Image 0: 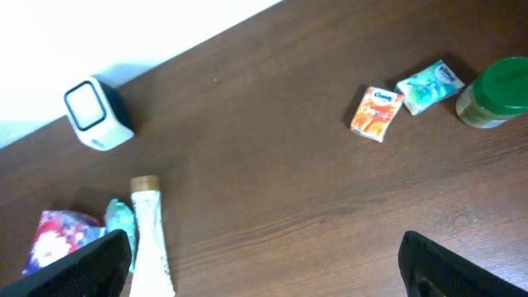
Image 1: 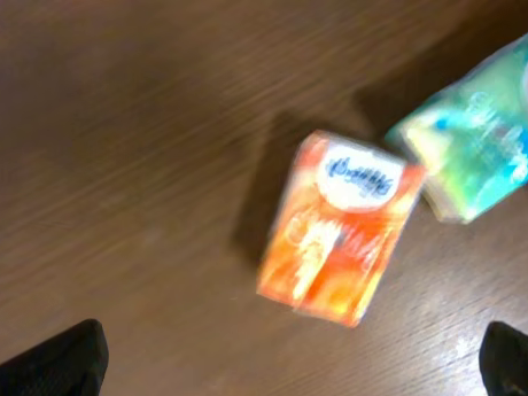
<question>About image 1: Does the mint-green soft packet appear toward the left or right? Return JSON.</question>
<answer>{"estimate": "right"}</answer>
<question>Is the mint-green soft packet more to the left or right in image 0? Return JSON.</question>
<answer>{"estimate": "left"}</answer>
